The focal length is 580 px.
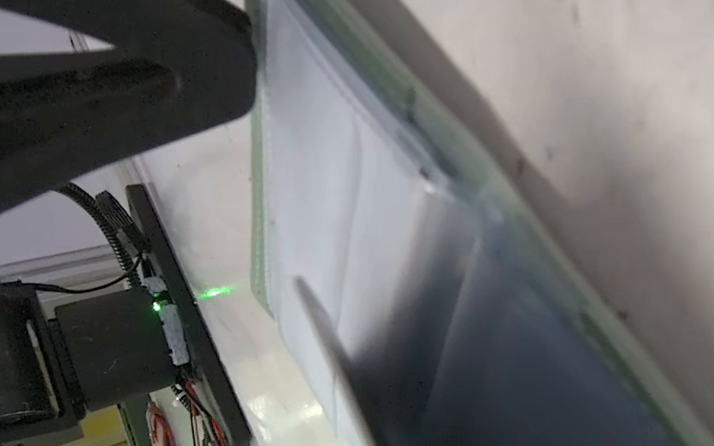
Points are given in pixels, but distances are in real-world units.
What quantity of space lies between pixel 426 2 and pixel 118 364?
0.321 meters

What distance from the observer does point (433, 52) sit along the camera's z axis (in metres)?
0.090

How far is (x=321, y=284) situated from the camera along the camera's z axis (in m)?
0.134

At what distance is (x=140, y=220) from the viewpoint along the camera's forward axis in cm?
40.0

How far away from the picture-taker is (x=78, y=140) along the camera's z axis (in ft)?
0.397

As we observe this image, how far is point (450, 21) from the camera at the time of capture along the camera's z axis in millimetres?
84

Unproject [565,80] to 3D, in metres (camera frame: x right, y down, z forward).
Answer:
(0.024, -0.015, 0.067)

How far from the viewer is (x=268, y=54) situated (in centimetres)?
13.1

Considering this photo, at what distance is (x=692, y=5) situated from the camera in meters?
0.051

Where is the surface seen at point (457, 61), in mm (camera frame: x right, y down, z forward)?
(15, -21, 85)

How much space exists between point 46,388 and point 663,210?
34.9cm

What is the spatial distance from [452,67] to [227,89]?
0.180 ft

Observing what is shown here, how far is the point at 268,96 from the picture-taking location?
0.137 metres

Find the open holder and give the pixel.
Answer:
(346, 178)

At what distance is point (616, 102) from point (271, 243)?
0.114 m
